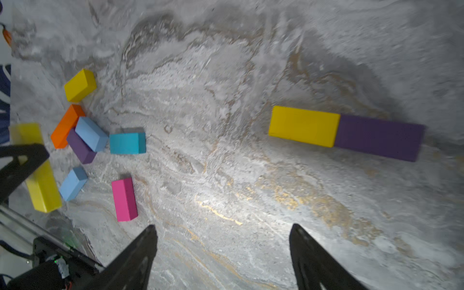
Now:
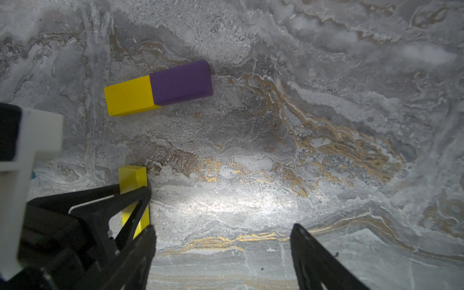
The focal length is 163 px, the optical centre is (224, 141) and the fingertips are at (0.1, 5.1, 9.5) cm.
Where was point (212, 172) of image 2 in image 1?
[363, 236]
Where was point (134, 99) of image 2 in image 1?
[308, 131]
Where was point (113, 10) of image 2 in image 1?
[306, 29]
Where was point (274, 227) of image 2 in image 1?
out of view
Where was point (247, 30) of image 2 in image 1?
out of view
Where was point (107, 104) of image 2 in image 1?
[269, 122]
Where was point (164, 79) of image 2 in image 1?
[357, 127]
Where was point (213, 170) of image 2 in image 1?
[365, 235]
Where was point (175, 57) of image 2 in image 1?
[369, 103]
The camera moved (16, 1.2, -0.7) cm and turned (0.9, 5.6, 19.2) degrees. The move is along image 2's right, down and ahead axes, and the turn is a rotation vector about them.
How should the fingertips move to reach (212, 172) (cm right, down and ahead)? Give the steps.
Match in image 1: (363, 236)
Lens distortion: small
Without the rotation = (363, 236) rotated by (-0.9, -5.6, -19.2) degrees = (360, 187)
Disparity in x = 360 − 212 = 148 px
Pixels from centre = 360 − 224 = 136 px
Depth = (focal length × move right − pixels from centre × move ahead) ÷ disparity = (163 × 16 − 136 × (-0.7)) ÷ 148 = (2608 − (-95.2)) ÷ 148 = 2703.2 ÷ 148 = 18.3 cm
Right of the camera ≈ -1.4 cm
Down from the camera ≈ 3.2 cm
Offset = (right, down, depth) − fingertips = (-1.4, 3.2, 18.3) − (0.1, 5.1, 9.5) = (-1.5, -1.9, 8.8) cm
Would closing now pinch that exact spot? no
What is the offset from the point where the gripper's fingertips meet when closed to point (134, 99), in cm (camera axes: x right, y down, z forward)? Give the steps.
Match in image 1: (308, 131)
Lens distortion: small
Without the rotation = (308, 131) rotated by (-0.9, -5.6, -19.2) degrees = (282, 111)
Disparity in x = 282 − 134 = 148 px
Pixels from centre = 282 − 224 = 58 px
Depth = (focal length × move right − pixels from centre × move ahead) ÷ disparity = (163 × 16 − 58 × (-0.7)) ÷ 148 = (2608 − (-40.6)) ÷ 148 = 2648.6 ÷ 148 = 17.9 cm
Right of the camera ≈ -10.0 cm
Down from the camera ≈ -4.3 cm
Offset = (right, down, depth) − fingertips = (-10.0, -4.3, 17.9) − (0.1, 5.1, 9.5) = (-10.1, -9.4, 8.4) cm
Would closing now pinch that exact spot? no
